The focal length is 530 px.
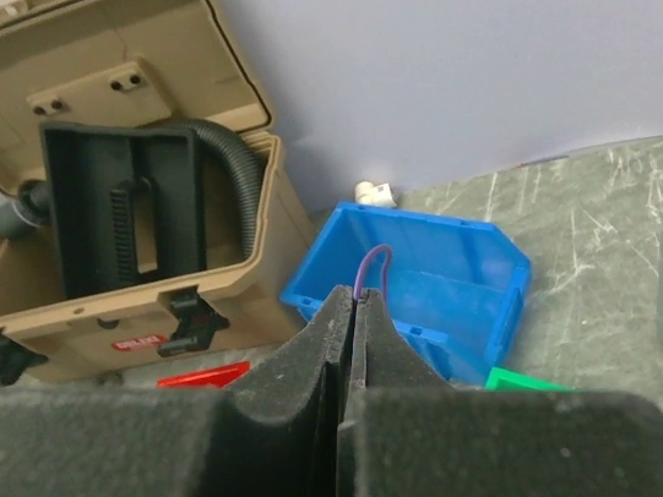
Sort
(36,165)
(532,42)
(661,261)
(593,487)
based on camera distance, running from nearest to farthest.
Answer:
(593,487)
(661,261)
(532,42)
(36,165)

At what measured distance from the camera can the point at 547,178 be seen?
0.724 metres

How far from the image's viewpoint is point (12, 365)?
2.179 feet

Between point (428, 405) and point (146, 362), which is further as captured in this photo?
point (146, 362)

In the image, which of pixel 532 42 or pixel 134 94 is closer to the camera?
pixel 532 42

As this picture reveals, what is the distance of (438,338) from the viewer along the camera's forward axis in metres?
0.502

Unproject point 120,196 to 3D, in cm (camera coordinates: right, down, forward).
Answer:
(-25.8, -6.5, 67.4)

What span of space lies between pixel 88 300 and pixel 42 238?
0.274 meters

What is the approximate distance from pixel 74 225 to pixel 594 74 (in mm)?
703

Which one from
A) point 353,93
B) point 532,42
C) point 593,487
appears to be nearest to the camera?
point 593,487

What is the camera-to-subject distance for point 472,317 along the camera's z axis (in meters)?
0.624

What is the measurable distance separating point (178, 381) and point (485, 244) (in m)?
0.387

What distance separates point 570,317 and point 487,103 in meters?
0.301

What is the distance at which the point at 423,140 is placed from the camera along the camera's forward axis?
0.751 metres

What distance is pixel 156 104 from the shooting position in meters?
0.717

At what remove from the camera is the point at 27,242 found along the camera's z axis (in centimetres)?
81.8

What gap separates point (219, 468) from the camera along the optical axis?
3.7cm

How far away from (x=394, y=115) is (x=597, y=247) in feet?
1.039

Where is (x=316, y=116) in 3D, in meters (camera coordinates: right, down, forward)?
(-0.019, -0.183, 0.737)

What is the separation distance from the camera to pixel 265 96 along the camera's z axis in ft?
2.218

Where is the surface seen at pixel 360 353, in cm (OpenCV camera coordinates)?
(0.5, 1.9, 9.5)

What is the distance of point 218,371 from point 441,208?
374mm
